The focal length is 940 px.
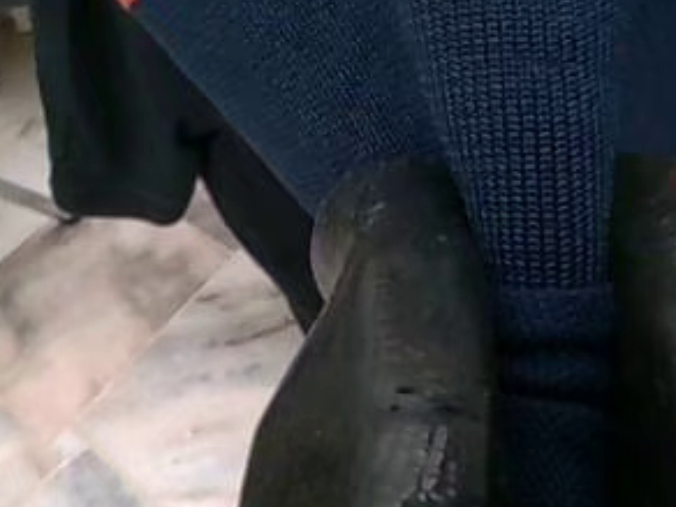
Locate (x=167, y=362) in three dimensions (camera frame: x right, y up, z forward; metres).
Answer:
(-0.193, -0.124, 1.072)

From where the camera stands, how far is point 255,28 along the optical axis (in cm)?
12.4

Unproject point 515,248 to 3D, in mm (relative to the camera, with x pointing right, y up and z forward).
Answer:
(14, 0, 75)

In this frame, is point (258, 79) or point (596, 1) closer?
point (596, 1)

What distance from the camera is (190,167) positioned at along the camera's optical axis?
2.263 feet

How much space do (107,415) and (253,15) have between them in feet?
3.149

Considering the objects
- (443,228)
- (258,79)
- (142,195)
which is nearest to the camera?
(443,228)

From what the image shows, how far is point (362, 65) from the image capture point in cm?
10.7

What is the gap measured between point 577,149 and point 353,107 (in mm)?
40

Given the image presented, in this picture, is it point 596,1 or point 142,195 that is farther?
point 142,195

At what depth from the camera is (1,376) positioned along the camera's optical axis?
1.100 meters

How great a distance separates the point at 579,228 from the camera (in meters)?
0.075

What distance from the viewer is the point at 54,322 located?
1153 millimetres

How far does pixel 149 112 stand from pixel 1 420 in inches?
21.56

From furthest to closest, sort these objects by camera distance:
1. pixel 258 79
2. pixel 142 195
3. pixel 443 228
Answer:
pixel 142 195 → pixel 258 79 → pixel 443 228

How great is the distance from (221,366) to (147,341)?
10.9cm

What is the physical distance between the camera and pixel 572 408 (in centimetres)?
7.0

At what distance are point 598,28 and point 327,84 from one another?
4.2cm

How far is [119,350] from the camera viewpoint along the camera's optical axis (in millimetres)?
1098

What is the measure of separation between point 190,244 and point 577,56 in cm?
115.8

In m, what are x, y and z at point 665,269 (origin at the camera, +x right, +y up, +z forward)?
(0.024, -0.001, 0.068)

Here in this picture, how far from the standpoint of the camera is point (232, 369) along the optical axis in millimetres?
1045
